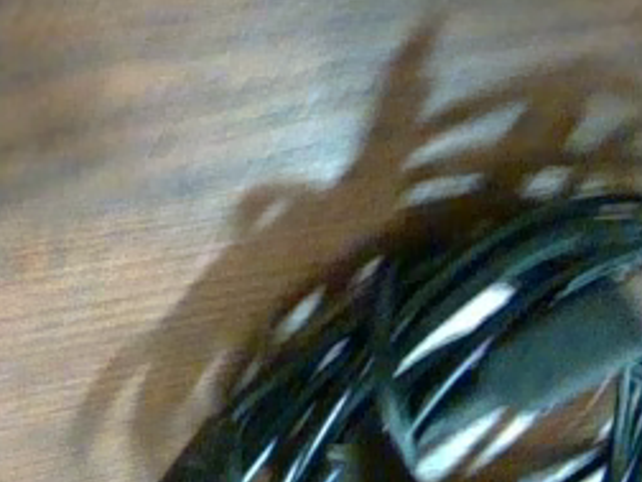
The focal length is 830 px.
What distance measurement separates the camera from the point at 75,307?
119 millimetres

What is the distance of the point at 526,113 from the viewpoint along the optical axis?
0.13 meters

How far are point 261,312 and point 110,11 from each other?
53 mm

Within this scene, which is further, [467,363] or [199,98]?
[467,363]

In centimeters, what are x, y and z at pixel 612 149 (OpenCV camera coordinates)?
(5.0, -1.6, 14.2)

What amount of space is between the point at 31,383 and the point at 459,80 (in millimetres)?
78

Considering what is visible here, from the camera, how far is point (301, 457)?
5.29 inches

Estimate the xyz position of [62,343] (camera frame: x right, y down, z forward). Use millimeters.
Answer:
(-38, 15, 121)

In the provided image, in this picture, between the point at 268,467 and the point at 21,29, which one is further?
the point at 268,467

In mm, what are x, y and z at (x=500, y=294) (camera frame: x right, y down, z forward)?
(30, 9, 138)

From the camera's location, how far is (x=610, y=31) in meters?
0.13

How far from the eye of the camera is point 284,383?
0.14 meters

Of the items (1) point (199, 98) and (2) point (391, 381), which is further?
(2) point (391, 381)

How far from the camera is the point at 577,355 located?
136 millimetres

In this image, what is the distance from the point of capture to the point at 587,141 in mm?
139

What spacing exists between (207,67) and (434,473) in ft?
0.32

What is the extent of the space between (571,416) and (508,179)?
0.06 m

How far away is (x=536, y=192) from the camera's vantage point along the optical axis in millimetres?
141

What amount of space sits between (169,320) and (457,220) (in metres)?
0.05

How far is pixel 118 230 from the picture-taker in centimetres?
11.5
